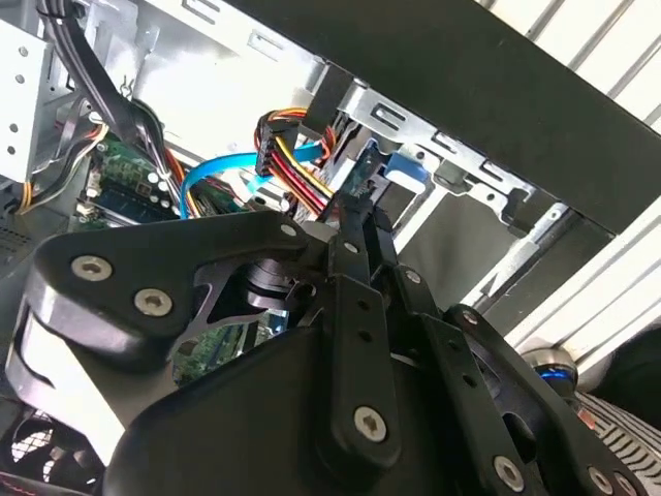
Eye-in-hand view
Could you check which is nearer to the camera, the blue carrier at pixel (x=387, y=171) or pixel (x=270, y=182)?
the blue carrier at pixel (x=387, y=171)
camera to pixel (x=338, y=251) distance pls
119 mm
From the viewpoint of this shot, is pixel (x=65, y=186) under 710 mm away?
yes
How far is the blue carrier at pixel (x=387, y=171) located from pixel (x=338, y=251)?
56 mm
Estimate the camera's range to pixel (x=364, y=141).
176 mm
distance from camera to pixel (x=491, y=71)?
129 mm
